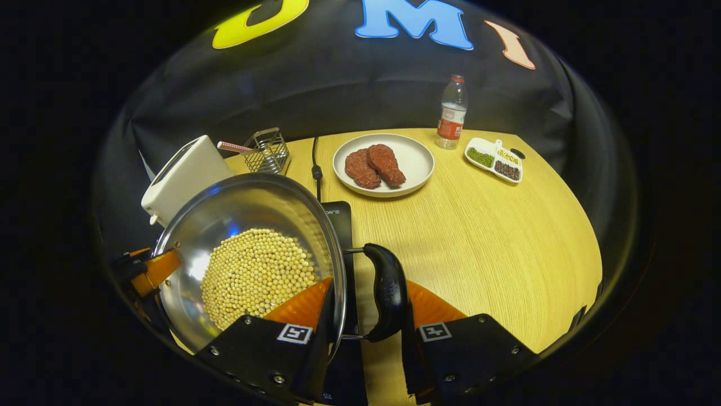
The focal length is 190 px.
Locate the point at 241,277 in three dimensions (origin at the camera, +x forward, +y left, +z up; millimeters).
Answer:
(174, 151, -100)

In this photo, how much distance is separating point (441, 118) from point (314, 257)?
423mm

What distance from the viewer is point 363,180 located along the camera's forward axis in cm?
31.4

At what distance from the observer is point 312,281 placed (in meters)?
0.17

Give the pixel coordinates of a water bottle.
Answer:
(450, 113)

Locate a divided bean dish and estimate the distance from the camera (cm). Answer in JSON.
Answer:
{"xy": [494, 159], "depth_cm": 34.0}

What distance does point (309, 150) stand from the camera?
1.413 ft

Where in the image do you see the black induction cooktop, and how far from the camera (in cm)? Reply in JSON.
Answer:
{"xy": [338, 217], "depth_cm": 26.9}

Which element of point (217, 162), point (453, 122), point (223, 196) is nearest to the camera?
point (223, 196)

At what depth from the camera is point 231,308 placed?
0.14 m

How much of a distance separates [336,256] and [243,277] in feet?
0.51

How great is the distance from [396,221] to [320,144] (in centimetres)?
32.4

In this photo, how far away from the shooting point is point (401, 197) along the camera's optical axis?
0.32 m

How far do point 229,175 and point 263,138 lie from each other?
0.16 meters

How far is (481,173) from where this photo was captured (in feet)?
1.11

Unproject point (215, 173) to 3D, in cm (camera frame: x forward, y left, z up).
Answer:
(26.4, 28.8, 7.6)

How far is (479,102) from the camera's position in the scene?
1.273ft

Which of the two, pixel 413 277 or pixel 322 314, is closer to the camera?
pixel 322 314

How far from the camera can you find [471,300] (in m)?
0.18

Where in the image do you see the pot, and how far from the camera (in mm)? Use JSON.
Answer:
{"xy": [225, 211], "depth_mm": 205}

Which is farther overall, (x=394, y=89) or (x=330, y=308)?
(x=394, y=89)
